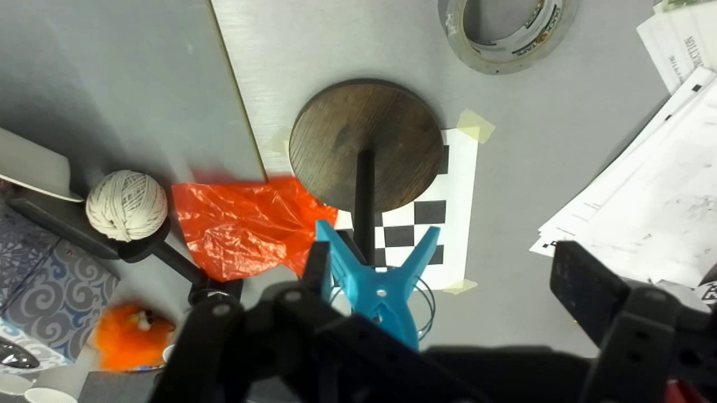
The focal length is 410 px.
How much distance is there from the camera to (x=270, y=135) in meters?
0.456

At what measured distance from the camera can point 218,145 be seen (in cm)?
46.1

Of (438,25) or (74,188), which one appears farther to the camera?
(74,188)

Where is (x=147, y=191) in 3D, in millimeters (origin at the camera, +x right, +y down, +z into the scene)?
(-235, -12, 453)

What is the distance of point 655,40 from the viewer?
37.9 cm

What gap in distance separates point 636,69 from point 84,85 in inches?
21.60

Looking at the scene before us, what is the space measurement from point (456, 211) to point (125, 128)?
39.5 centimetres

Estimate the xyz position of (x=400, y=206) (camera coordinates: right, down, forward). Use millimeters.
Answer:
(49, 5, 496)

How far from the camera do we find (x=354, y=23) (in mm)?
378

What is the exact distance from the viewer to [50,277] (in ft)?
1.684

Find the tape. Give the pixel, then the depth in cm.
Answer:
(506, 61), 34.4 cm

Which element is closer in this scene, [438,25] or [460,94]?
[438,25]

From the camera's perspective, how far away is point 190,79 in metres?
0.412

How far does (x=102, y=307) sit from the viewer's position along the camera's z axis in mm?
570

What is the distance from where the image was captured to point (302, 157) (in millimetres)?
456

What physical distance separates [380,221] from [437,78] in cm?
20.1

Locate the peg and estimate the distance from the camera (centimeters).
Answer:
(387, 296), 21.4 centimeters

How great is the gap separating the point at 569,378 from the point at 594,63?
1.296 feet

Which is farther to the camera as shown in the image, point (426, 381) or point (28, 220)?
point (28, 220)
